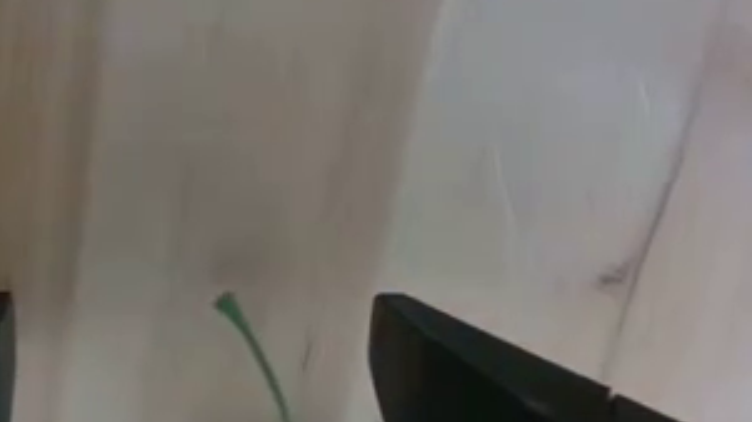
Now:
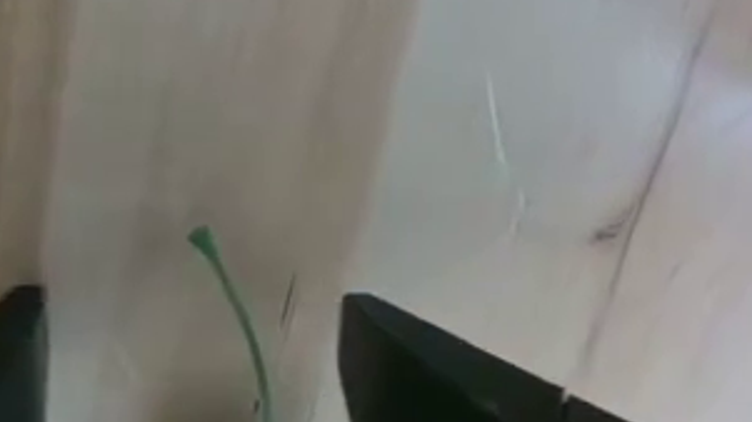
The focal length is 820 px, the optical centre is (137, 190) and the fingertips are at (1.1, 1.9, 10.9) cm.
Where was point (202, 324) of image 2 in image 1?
[228, 375]
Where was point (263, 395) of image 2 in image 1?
out of view
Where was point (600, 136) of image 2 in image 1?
[603, 190]
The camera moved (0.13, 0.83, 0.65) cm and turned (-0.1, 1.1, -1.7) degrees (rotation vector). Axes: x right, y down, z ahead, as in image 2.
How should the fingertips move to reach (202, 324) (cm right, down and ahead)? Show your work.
Match in image 1: (228, 375)
Lens distortion: small
With the camera's turn undone = (228, 375) rotated by (0.1, -1.1, 1.7) degrees = (207, 376)
Disparity in y = 376 - 324 = 52 px
Pixels from centre = 376 - 190 = 186 px
Depth = (focal length * move down - pixels from centre * move ahead) / disparity = (820 * 0.83 - 186 * 0.65) / 52 = (680.6 - 120.9) / 52 = 559.7 / 52 = 10.8 cm
Right of the camera = (x - centre x) * depth / focal length = (202 - 137) * 10.8 / 820 = 0.9 cm
Down from the camera = (y - centre y) * depth / focal length = (324 - 190) * 10.8 / 820 = 1.8 cm
From the fingertips = (right, down, depth) - fingertips = (0.9, 1.8, 10.8) - (1.1, 1.9, 10.9) = (-0.2, -0.1, -0.1) cm
If I closed now, would that point be between the fingertips? yes
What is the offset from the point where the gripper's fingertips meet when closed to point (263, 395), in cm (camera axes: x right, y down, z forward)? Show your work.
Match in image 1: out of view, so can't triangulate
Depth ~ 11.1 cm
Right of the camera = (x - centre x) * depth / focal length = (263 - 137) * 11.1 / 820 = 1.7 cm
Down from the camera = (y - centre y) * depth / focal length = (395 - 190) * 11.1 / 820 = 2.8 cm
From the fingertips = (right, down, depth) - fingertips = (1.7, 2.8, 11.1) - (1.1, 1.9, 10.9) = (0.6, 0.9, 0.2) cm
If I closed now, would that point be between the fingertips? yes
